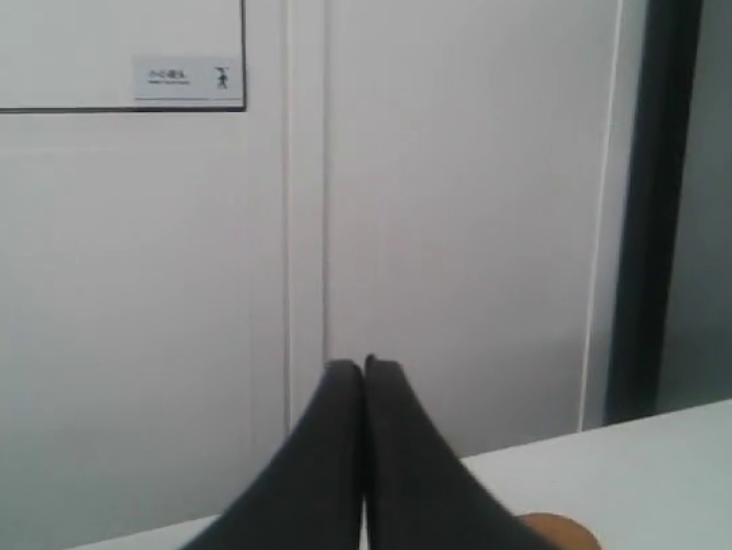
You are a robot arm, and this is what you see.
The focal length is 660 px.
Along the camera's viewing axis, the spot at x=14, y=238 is 88.9 cm out.
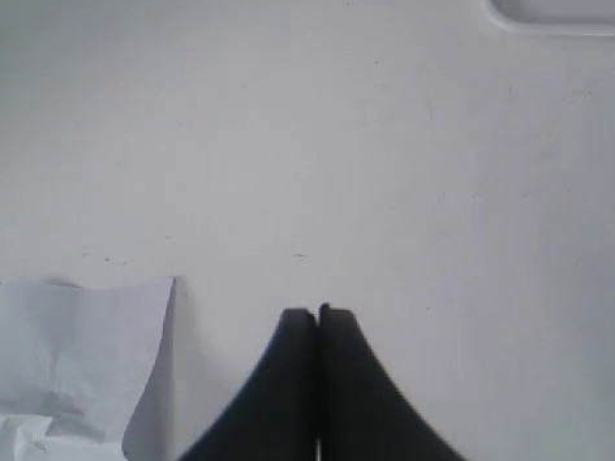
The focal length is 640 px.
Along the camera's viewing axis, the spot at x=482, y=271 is 35.4 cm out.
